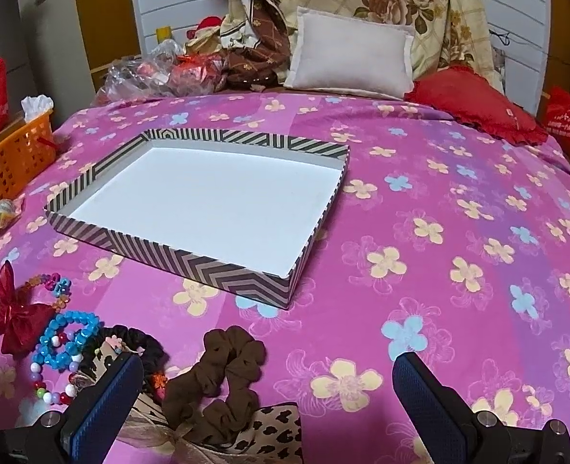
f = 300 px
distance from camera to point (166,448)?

5.3 inches from the camera.

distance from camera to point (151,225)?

11.8 inches from the camera.

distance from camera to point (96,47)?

40.4 inches from the camera.

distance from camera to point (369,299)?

8.8 inches from the camera.

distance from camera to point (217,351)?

6.7 inches from the camera.

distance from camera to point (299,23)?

34.8 inches from the camera.

